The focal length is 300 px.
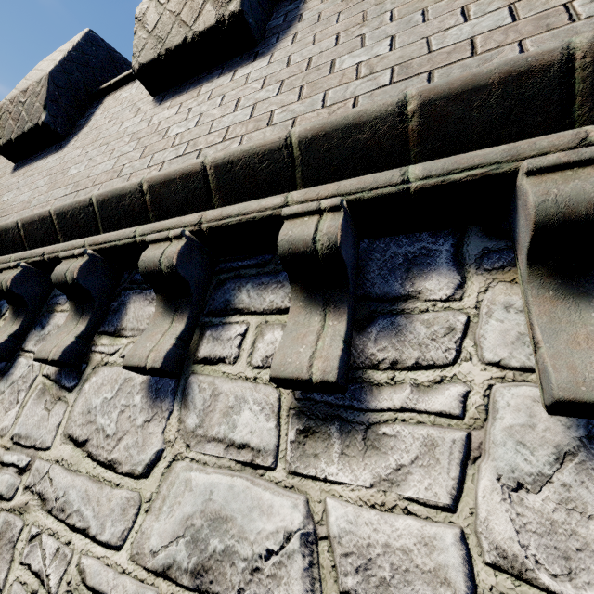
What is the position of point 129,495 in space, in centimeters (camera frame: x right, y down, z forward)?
(-85, 101, 151)

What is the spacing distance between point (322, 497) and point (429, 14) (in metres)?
2.59

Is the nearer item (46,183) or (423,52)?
(423,52)

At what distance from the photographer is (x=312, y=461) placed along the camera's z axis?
1231 millimetres

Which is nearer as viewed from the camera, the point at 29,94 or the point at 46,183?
the point at 46,183

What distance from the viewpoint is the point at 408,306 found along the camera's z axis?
137 cm

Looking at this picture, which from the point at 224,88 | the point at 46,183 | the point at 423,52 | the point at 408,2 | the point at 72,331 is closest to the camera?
the point at 423,52

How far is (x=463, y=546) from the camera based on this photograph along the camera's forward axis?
94 centimetres

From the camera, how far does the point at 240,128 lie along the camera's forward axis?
204 cm

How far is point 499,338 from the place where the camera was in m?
1.16

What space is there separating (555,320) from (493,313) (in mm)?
205

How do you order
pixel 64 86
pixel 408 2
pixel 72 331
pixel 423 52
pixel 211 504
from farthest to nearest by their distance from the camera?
pixel 64 86, pixel 72 331, pixel 408 2, pixel 423 52, pixel 211 504

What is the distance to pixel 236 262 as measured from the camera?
2.00 m

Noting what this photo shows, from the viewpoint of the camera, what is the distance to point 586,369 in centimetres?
89

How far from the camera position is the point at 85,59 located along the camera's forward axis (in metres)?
4.19

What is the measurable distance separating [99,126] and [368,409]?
168 inches

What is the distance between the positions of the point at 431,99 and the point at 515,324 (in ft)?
3.42

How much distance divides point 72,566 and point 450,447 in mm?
1864

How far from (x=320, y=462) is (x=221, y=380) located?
677 millimetres

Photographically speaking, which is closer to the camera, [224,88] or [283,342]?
[283,342]

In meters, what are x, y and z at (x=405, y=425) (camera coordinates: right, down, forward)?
(0.42, 0.50, 1.16)

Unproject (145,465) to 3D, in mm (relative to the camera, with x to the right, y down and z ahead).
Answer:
(-793, 880, 1552)

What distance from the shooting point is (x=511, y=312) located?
1.19m
